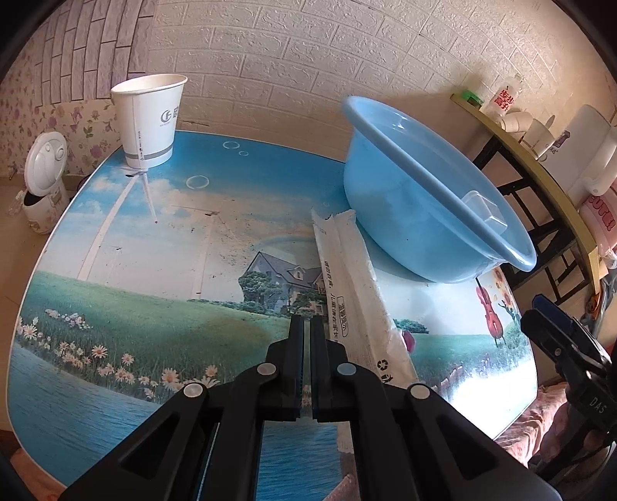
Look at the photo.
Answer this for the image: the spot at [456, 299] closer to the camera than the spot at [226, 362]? No
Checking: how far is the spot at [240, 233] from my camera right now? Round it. 7 in
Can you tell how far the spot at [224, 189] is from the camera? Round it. 8 in
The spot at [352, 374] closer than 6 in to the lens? Yes
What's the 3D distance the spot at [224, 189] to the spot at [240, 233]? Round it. 2 in
